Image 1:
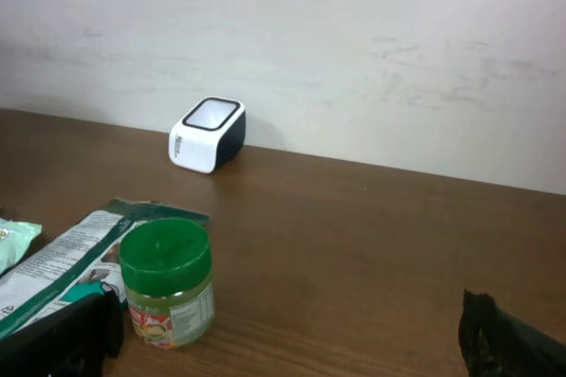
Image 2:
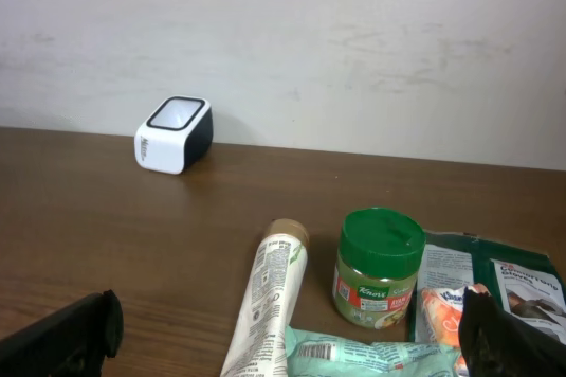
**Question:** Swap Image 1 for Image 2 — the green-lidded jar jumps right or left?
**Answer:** Right

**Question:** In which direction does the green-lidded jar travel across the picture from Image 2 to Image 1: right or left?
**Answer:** Left

